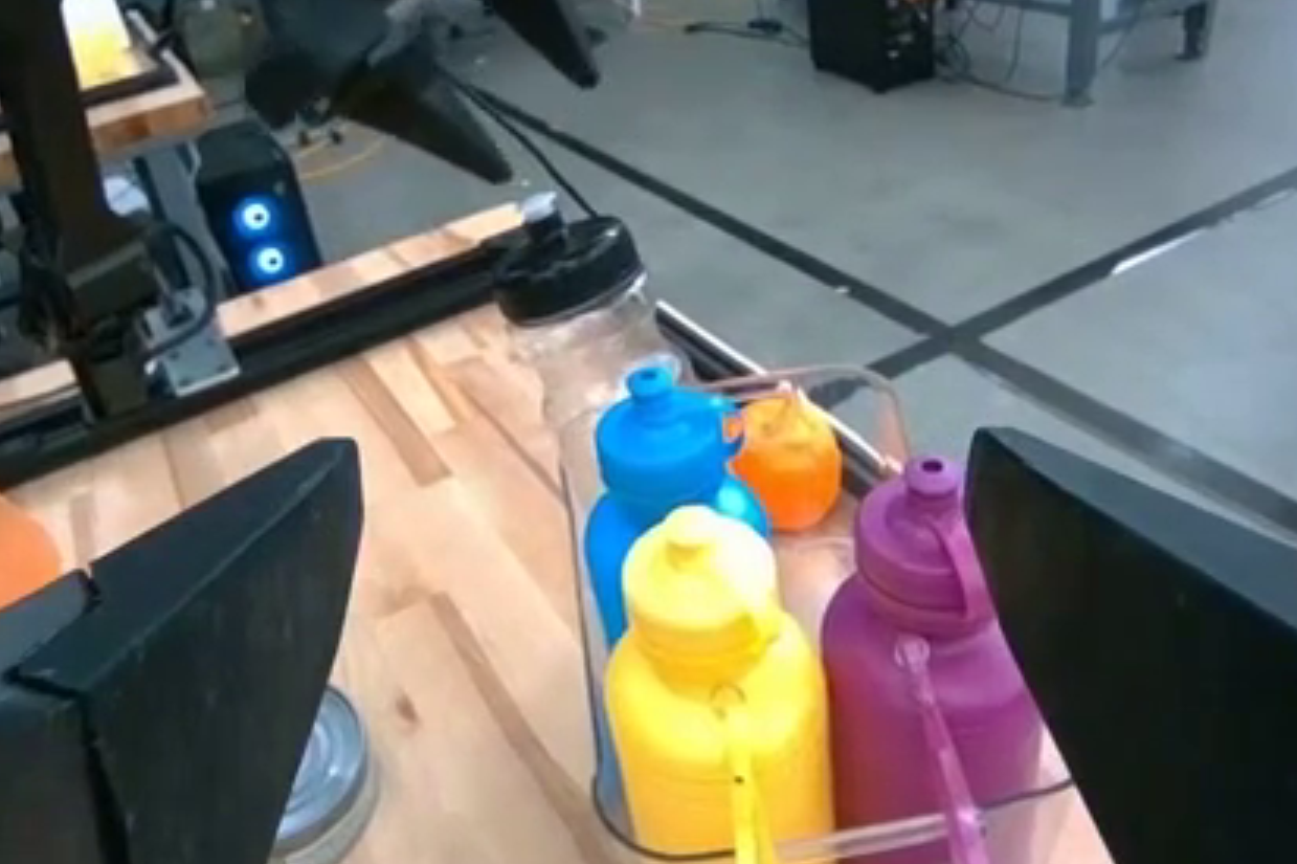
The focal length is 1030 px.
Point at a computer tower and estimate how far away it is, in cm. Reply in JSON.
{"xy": [874, 7], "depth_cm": 343.3}
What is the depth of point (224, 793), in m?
0.077
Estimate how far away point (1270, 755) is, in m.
0.067
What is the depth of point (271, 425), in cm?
75.8
